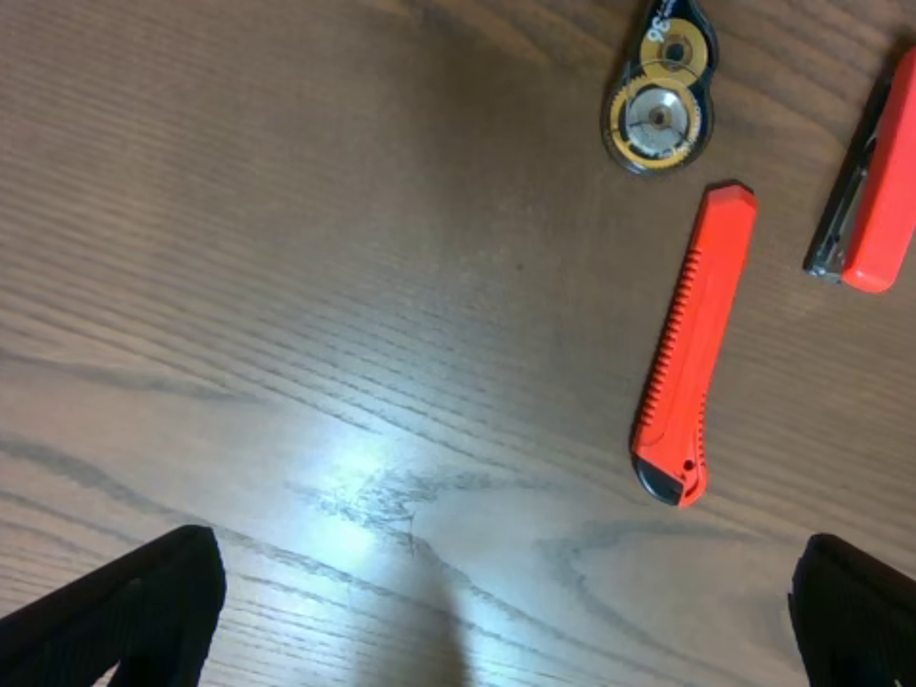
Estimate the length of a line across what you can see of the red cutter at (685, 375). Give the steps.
Real span ≈ 14.5 cm
Opposite edges: (662, 500), (720, 187)
Span in the image = √((720 − 662)² + (500 − 187)²) = 318 px
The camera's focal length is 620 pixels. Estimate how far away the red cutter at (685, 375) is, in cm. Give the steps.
Distance = focal length × real span / span in the image = 620 × 14.5 / 318 = 28.3 cm
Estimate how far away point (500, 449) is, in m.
0.294
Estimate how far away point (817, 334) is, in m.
0.295
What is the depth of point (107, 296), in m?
0.273
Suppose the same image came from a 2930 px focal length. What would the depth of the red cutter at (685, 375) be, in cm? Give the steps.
Distance = focal length × real span / span in the image = 2930 × 14.5 / 318 = 133.6 cm
